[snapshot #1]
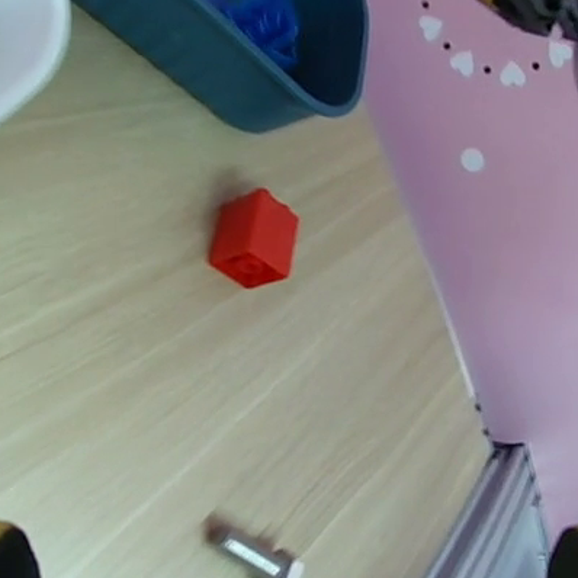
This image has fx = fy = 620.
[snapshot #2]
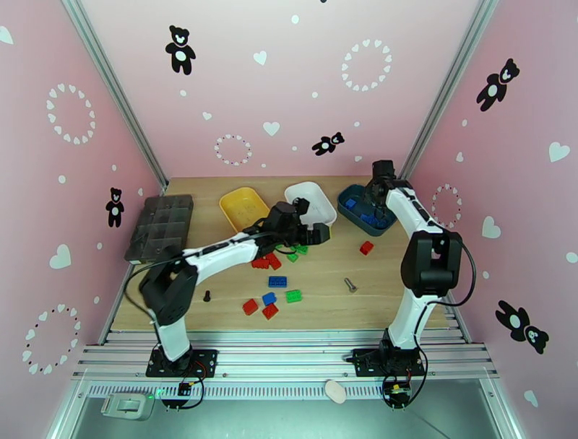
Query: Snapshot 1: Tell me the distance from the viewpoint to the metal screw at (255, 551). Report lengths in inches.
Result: 11.0 inches
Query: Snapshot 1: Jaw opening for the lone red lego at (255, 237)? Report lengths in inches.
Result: 1.8 inches
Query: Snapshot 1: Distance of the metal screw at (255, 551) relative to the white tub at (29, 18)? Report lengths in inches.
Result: 10.3 inches
